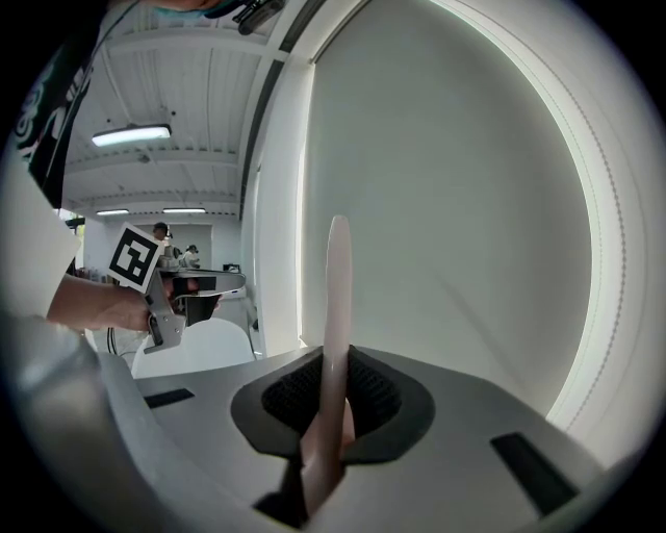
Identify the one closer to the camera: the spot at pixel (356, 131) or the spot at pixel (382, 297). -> spot at pixel (382, 297)
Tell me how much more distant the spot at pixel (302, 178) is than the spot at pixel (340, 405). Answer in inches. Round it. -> 25
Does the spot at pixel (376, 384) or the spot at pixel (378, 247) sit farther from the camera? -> spot at pixel (378, 247)
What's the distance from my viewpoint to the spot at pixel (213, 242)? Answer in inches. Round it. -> 209
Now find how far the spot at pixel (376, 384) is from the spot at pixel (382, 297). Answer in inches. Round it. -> 10
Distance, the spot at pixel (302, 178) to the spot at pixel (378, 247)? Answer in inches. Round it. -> 24
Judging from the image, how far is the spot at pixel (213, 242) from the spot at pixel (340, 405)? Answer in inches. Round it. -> 284
